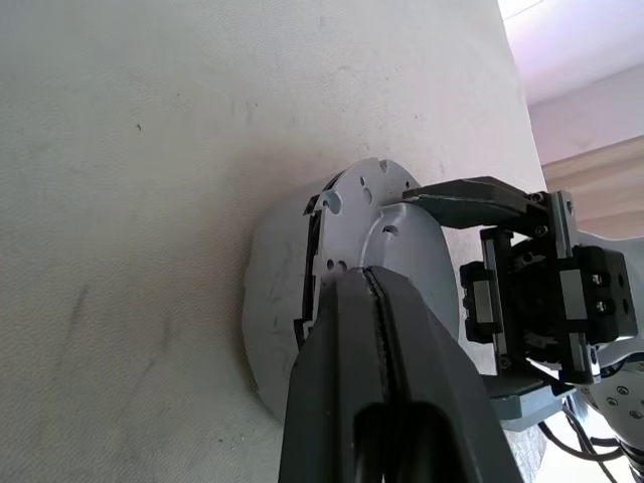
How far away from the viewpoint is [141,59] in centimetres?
12.0

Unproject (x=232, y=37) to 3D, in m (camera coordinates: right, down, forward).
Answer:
(-0.035, -0.080, 0.152)

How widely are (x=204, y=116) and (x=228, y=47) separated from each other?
0.116 feet

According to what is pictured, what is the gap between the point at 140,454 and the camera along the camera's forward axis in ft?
0.328

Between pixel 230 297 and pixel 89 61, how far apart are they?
78 millimetres

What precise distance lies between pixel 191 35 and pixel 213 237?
73 millimetres

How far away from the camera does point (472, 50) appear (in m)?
0.415

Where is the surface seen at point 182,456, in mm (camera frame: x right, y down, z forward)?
(-38, 58, 108)

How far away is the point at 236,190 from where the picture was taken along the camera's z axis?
139mm

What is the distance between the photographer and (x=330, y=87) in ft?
0.641

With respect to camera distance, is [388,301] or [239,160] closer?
[388,301]

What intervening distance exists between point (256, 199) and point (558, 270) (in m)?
0.127

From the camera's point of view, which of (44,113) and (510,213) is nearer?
(44,113)

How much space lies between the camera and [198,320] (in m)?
0.119

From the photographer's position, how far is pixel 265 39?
0.167 m

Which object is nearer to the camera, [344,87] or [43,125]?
[43,125]

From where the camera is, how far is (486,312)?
180mm
